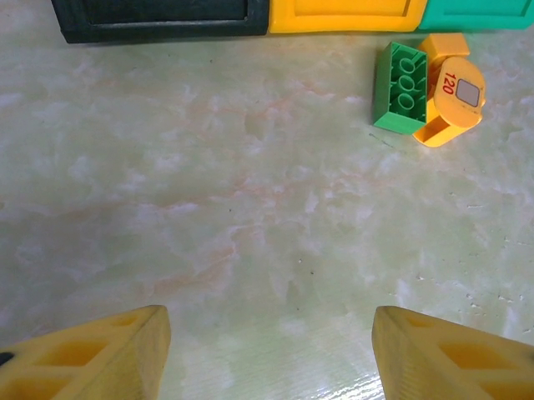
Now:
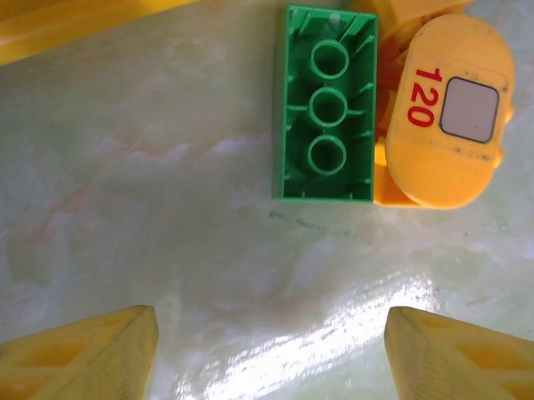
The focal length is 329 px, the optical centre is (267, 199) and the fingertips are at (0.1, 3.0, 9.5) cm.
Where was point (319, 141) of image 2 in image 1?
[402, 95]
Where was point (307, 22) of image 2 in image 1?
[397, 50]
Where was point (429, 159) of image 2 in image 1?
[452, 106]
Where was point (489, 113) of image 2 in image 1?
[476, 96]
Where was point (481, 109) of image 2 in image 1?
[472, 94]
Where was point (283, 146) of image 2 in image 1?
[389, 92]
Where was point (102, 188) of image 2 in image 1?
[293, 102]
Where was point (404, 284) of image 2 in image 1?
[433, 186]
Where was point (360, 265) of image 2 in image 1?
[412, 170]
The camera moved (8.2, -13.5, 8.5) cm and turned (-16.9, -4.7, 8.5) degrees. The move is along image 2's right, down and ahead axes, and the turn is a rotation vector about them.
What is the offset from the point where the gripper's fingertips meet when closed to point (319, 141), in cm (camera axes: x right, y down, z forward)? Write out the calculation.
In image 1: (402, 95)
Lens distortion: small
Without the rotation = (402, 95) rotated by (16.9, 4.7, -8.5) degrees = (432, -61)
Shift in y = -61 - 141 = -202 px
Pixels from centre = -61 - 199 = -260 px
Depth = (focal length * move down - pixels from centre * move ahead) / shift = (329 * (-13.5) - (-260) * 8.5) / (-202) = (-4441.5 - (-2210)) / (-202) = -2231.5 / (-202) = 11.0 cm
Right of the camera = (x - centre x) * depth / focal length = (319 - 267) * 11.0 / 329 = 1.7 cm
Down from the camera = (y - centre y) * depth / focal length = (141 - 199) * 11.0 / 329 = -1.9 cm
Offset = (right, down, depth) - fingertips = (1.7, -1.9, 11.0) - (0.1, 3.0, 9.5) = (1.6, -4.9, 1.5) cm
Between the fingers? no
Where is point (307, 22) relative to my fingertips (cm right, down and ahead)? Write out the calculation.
In image 1: (397, 50)
Lens distortion: small
Without the rotation = (397, 50) rotated by (16.9, 4.7, -8.5) degrees = (425, -126)
Shift in y = -126 - 22 = -148 px
Pixels from centre = -126 - 199 = -325 px
Depth = (focal length * move down - pixels from centre * move ahead) / shift = (329 * (-13.5) - (-325) * 8.5) / (-148) = (-4441.5 - (-2762.5)) / (-148) = -1679 / (-148) = 11.3 cm
Right of the camera = (x - centre x) * depth / focal length = (307 - 267) * 11.3 / 329 = 1.4 cm
Down from the camera = (y - centre y) * depth / focal length = (22 - 199) * 11.3 / 329 = -6.1 cm
Offset = (right, down, depth) - fingertips = (1.4, -6.1, 11.3) - (0.1, 3.0, 9.5) = (1.3, -9.1, 1.8) cm
Between the fingers? no
